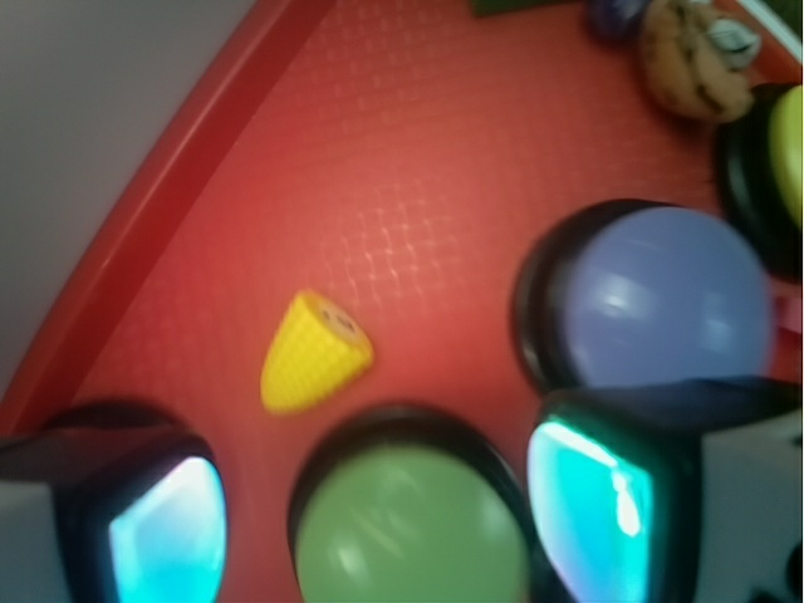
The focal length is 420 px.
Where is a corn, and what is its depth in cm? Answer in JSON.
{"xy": [313, 353], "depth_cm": 13.7}
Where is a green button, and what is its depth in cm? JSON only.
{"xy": [412, 529], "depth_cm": 12.5}
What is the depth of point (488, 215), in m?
0.158
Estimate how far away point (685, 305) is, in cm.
12.3
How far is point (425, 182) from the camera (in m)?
0.159
